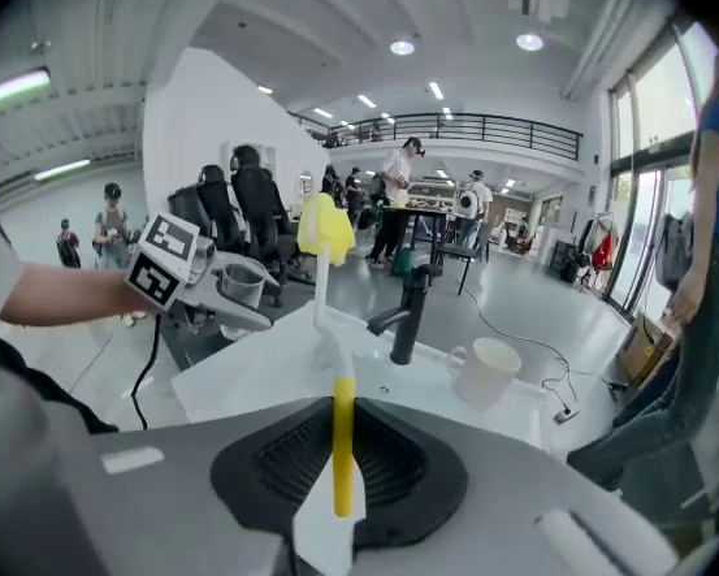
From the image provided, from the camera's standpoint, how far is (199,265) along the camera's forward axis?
0.197 metres

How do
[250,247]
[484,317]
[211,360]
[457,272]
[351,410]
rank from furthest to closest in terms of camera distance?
[457,272] → [484,317] → [250,247] → [211,360] → [351,410]

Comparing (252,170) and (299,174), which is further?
(299,174)

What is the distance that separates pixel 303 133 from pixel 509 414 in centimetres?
532.2

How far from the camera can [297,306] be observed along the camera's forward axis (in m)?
1.415

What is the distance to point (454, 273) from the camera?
2.470m

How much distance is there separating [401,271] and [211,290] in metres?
2.112

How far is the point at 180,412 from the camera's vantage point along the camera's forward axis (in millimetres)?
752

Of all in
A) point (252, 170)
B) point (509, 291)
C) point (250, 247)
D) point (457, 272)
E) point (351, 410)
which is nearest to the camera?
point (351, 410)

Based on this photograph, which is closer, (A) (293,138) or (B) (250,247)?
(B) (250,247)

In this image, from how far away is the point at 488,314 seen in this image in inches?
60.85

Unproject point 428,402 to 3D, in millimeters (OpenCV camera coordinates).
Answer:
(119, 191, 291)

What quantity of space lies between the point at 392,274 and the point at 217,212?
6.096 feet

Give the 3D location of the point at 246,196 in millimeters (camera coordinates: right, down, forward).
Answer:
(-752, -629, 1147)

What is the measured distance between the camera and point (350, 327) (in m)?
0.460

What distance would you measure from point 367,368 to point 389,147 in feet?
21.305

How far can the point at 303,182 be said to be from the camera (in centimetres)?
407.1

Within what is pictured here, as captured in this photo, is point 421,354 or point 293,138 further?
point 293,138

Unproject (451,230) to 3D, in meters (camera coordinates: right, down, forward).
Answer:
(1.642, -1.028, 3.297)

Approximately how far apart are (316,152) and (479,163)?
4.211 metres

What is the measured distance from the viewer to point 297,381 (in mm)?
332

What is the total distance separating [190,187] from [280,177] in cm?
231.7

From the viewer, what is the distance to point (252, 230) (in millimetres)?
1247
